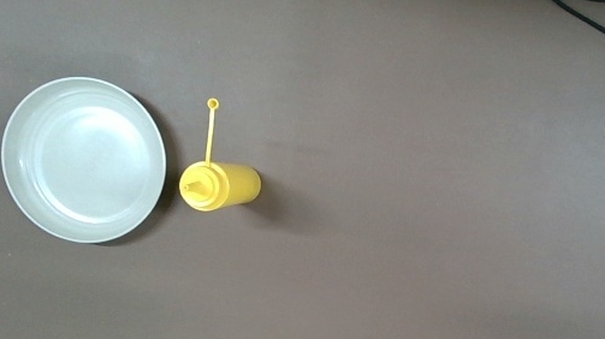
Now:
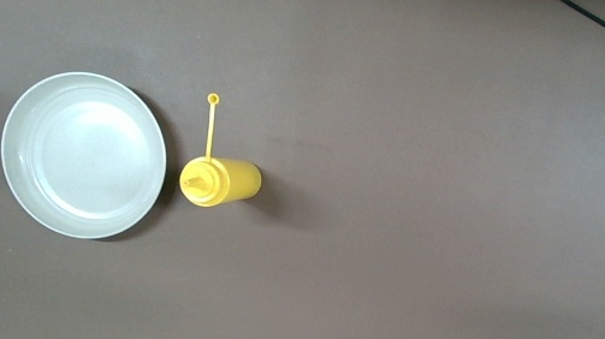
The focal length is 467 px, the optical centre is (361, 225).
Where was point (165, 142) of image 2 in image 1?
[165, 146]
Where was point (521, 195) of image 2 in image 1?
[520, 199]
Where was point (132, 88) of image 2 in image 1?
[132, 93]
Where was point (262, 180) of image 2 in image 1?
[262, 185]
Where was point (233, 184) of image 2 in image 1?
[233, 189]
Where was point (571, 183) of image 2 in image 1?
[570, 187]
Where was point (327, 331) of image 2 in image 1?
[327, 335]
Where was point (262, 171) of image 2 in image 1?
[262, 175]
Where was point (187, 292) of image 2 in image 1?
[186, 296]
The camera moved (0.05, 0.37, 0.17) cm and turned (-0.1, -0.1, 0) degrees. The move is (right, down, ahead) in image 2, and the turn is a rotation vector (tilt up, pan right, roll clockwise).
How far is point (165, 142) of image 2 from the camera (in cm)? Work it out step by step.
Match in image 1: (165, 146)
Lens distortion: small
With the camera's turn undone = (165, 146) rotated by (0.1, 0.1, 0) degrees = (166, 145)
Shift in y = 145 - 142 = 3 px, too small to triangulate
Depth ~ 57.6 cm
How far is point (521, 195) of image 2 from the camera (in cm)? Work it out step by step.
Match in image 1: (520, 199)
Lens distortion: small
With the camera's turn undone = (520, 199) rotated by (0.1, 0.1, 0) degrees = (521, 198)
Shift in y = 198 - 195 = 3 px, too small to triangulate
Depth ~ 57.8 cm
